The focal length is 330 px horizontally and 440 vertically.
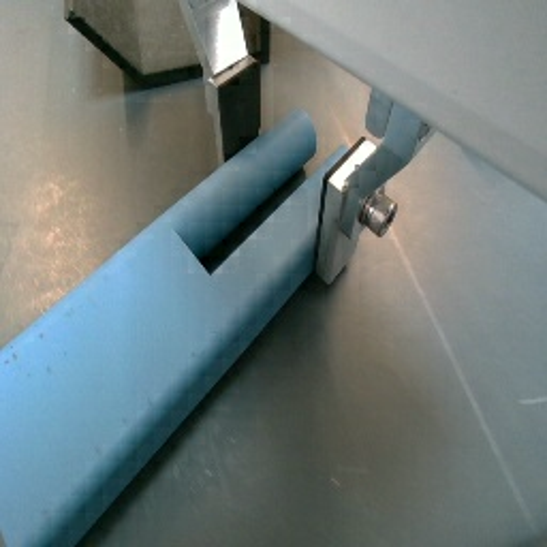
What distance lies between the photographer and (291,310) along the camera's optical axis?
13.5cm

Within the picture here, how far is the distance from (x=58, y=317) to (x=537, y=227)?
0.203 meters

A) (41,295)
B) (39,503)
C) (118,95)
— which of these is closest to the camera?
(39,503)

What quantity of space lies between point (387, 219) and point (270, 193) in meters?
0.063

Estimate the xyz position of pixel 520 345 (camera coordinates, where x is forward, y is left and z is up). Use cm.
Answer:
(13.0, -10.0, -2.1)

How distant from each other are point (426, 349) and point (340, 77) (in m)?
0.135

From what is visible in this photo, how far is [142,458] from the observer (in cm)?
10.4

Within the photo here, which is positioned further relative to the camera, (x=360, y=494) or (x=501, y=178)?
(x=501, y=178)

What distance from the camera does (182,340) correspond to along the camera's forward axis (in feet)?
0.360

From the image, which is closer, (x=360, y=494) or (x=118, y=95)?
(x=360, y=494)

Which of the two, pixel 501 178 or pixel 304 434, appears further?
pixel 501 178

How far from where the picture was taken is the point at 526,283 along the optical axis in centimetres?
14.2

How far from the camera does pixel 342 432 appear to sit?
0.115 m

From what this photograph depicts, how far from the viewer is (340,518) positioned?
0.343 ft

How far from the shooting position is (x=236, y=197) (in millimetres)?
145

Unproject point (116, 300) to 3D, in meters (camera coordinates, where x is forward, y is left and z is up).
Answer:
(0.113, 0.051, -0.007)

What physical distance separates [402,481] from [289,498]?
3.8 centimetres

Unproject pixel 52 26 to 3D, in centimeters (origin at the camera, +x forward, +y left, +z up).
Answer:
(22.3, 14.5, 12.5)

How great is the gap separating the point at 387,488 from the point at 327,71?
175 millimetres

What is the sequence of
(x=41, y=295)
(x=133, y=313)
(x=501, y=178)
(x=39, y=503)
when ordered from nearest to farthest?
(x=39, y=503), (x=133, y=313), (x=41, y=295), (x=501, y=178)

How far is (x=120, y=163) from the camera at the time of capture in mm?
169

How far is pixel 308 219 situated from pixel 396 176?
6.3 cm

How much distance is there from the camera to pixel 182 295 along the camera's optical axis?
0.383 feet
